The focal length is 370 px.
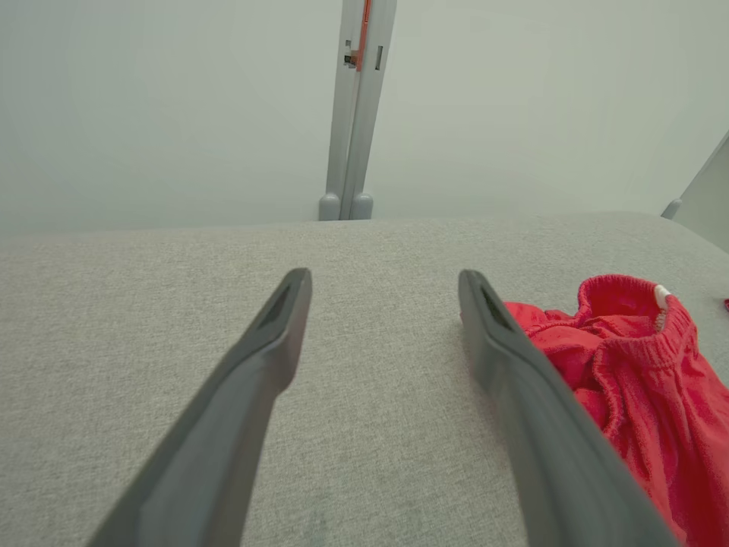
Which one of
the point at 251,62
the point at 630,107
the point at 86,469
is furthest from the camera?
the point at 630,107

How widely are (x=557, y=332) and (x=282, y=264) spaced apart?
0.230 m

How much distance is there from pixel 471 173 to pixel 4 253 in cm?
72.6

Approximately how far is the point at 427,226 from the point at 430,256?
0.213 ft

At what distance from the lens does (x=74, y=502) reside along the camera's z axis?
0.600ft

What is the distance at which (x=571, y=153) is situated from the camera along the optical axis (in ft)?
2.603

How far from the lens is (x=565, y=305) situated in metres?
0.351

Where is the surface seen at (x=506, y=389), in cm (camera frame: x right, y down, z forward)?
(2.9, 2.4, 7.5)

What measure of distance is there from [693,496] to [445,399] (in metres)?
0.139

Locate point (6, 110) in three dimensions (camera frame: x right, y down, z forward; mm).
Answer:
(-485, -220, 480)

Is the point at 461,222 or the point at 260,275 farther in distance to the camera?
the point at 461,222

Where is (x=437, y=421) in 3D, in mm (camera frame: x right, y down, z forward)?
(48, 96, 243)

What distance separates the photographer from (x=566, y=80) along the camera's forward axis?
2.207ft

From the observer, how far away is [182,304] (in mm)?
286

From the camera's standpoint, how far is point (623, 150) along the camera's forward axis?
82.9 centimetres

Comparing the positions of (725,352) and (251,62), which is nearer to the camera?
(725,352)

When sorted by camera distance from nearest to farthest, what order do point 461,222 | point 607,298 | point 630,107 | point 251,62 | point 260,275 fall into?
point 607,298
point 260,275
point 461,222
point 251,62
point 630,107

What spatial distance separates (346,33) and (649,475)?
601mm

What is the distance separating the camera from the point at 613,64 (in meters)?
0.675

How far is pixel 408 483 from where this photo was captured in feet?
0.699

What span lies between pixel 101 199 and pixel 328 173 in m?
0.375

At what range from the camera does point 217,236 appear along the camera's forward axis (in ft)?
1.199

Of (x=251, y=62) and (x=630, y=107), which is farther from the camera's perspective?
(x=630, y=107)
